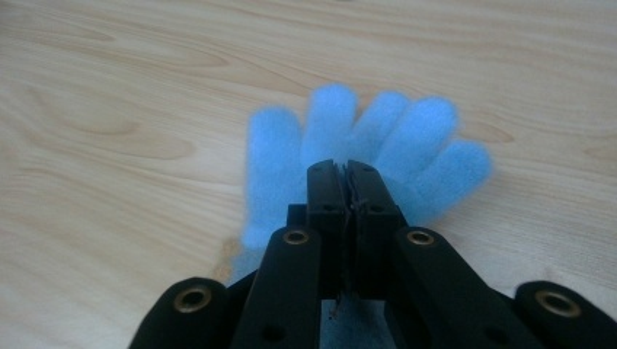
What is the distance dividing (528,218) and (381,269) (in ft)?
0.287

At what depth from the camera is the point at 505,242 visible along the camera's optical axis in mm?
124

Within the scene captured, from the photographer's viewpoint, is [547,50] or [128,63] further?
[128,63]

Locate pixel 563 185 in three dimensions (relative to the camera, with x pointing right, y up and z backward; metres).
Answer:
(0.107, -0.005, -0.132)

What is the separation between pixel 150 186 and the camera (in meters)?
0.158

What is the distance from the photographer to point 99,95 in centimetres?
19.7

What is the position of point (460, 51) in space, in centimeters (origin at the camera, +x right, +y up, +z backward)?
(8.6, 6.9, -17.7)

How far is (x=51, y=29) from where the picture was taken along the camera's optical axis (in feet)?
0.794

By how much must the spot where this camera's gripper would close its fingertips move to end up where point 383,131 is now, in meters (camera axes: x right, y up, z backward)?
(0.024, 0.025, -0.024)

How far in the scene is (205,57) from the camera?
0.664 feet

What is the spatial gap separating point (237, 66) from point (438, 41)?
0.394 feet

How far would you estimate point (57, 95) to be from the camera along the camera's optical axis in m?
0.203

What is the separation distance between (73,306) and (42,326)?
0.013 meters

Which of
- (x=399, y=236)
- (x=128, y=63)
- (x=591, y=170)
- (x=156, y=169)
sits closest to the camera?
(x=399, y=236)

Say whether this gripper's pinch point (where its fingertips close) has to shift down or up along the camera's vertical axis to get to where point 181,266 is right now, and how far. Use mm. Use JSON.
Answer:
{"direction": "down", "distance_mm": 33}

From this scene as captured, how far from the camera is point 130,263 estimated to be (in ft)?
0.457

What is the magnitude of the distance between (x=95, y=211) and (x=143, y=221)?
0.092ft

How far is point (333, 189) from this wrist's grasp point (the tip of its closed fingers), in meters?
0.025

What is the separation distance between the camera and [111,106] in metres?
0.191

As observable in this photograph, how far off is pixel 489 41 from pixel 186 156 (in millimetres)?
179

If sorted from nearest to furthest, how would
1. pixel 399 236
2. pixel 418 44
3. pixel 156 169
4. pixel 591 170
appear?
pixel 399 236
pixel 591 170
pixel 156 169
pixel 418 44

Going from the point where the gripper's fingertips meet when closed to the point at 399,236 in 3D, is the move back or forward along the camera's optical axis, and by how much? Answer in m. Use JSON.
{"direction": "back", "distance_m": 0.041}

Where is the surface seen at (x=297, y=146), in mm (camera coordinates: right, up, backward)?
(-5, 12, -141)

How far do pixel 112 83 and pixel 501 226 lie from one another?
0.756ft

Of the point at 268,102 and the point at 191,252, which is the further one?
the point at 268,102

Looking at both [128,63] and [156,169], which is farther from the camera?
[128,63]

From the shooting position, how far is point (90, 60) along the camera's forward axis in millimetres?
217
